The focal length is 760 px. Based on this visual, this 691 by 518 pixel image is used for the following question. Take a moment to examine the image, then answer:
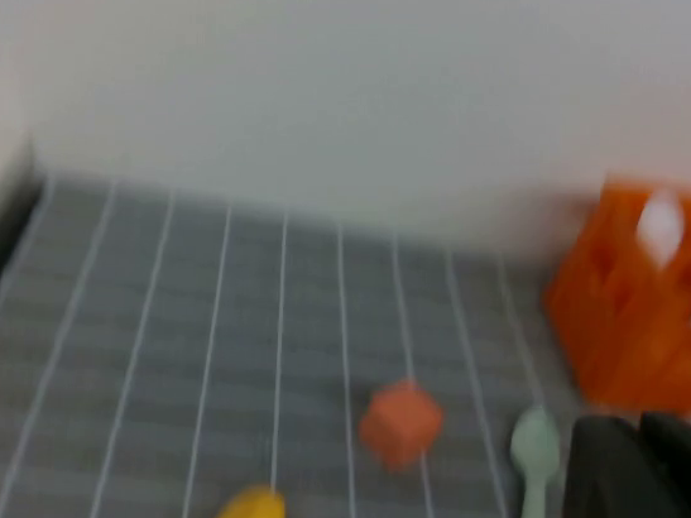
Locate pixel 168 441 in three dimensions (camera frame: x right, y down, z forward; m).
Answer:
(-0.112, 0.116, 0.483)

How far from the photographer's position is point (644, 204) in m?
0.621

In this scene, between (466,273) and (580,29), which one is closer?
(580,29)

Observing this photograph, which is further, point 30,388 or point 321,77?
point 321,77

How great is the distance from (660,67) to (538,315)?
22.6 centimetres

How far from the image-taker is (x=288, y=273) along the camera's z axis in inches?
25.64

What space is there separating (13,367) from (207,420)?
133 mm

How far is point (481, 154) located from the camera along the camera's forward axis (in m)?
0.679

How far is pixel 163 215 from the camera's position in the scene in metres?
0.679

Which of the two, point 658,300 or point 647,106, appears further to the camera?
point 647,106

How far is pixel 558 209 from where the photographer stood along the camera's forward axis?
714mm

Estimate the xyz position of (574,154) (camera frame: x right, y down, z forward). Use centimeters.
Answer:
(20.0, -9.1, 67.8)

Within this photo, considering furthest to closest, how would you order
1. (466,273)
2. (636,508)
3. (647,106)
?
(466,273)
(647,106)
(636,508)

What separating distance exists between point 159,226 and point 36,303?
0.141 meters

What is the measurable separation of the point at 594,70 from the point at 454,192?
6.15 inches

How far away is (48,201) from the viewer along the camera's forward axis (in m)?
0.658

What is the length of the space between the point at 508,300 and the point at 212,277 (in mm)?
266

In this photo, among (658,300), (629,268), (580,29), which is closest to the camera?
(658,300)

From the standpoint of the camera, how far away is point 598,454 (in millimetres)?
98

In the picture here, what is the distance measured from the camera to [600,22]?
0.602 m

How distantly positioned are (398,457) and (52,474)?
21.1cm

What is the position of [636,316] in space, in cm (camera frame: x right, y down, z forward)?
(20.7, 4.1, 55.1)

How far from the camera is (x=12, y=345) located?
1.702 ft
